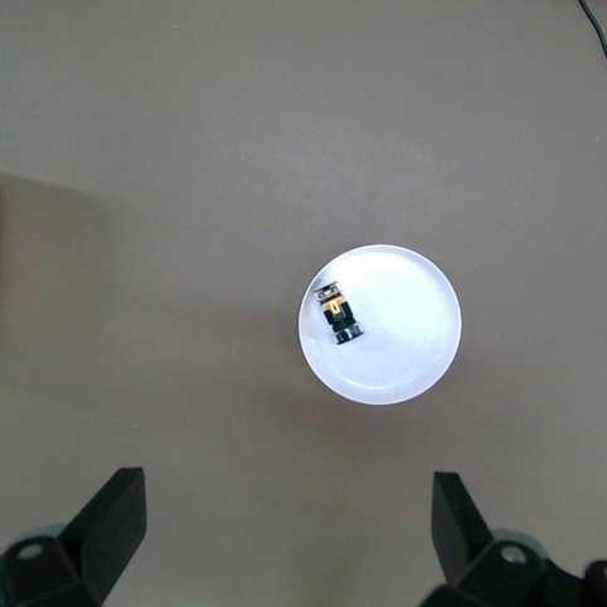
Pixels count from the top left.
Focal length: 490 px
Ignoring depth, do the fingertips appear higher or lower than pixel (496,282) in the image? Lower
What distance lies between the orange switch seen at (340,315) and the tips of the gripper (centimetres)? 37.8
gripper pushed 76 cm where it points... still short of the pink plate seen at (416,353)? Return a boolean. False
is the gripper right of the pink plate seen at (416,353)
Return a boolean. False
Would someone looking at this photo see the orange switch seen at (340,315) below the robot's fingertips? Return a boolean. False
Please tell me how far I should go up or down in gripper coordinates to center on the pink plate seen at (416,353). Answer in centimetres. down 4.4
